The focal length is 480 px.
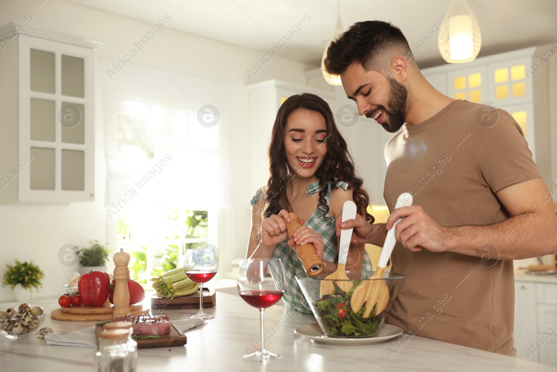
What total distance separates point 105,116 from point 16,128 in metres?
0.72

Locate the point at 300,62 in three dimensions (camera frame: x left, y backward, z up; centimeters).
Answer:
(-22, -485, 125)

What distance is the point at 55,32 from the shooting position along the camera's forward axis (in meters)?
2.83

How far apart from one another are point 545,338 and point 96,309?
3.56 metres

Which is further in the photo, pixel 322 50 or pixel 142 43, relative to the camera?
pixel 322 50

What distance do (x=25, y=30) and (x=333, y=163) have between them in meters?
2.05

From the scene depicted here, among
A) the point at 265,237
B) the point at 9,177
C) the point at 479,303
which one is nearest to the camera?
the point at 479,303

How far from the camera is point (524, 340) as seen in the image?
12.5ft

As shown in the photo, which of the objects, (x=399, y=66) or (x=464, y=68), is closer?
(x=399, y=66)

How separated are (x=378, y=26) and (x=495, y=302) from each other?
2.80ft

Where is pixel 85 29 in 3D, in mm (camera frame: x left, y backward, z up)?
(1360, -3361, 1104)

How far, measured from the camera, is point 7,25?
271 cm

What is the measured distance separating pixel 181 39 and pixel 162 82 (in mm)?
451

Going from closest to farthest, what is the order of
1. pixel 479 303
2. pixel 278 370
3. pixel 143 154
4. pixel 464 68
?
pixel 278 370, pixel 479 303, pixel 143 154, pixel 464 68

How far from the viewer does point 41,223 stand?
309cm

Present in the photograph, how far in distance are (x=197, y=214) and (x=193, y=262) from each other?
2.70 metres

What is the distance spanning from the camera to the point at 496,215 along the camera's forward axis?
1.27 m

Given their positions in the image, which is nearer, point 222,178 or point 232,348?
point 232,348

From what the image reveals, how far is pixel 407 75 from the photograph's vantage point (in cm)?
140

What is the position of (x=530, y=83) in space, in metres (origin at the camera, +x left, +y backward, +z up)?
(-2.16, -4.09, 0.88)

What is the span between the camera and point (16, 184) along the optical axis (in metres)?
2.70

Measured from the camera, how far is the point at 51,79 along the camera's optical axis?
2.86m

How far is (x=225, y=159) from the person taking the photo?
4.07 metres
